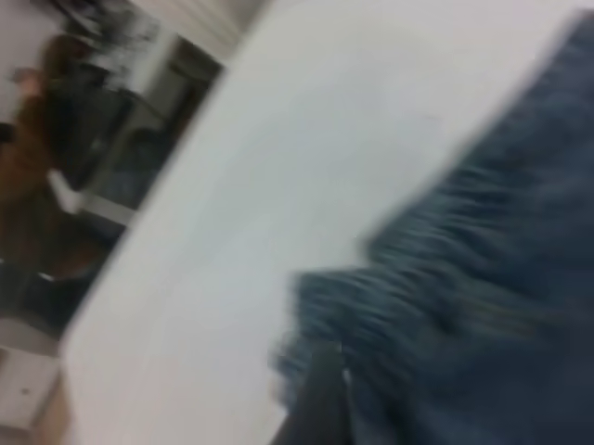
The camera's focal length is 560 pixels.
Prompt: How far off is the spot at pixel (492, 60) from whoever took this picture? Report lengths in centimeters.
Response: 34.0

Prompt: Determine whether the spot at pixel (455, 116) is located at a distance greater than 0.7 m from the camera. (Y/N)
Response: N

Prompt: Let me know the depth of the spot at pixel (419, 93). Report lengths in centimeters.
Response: 37.9

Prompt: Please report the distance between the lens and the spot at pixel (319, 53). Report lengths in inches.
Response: 19.9

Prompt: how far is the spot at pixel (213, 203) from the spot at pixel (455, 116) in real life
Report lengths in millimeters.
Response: 274

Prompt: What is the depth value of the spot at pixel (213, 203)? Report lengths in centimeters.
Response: 54.9

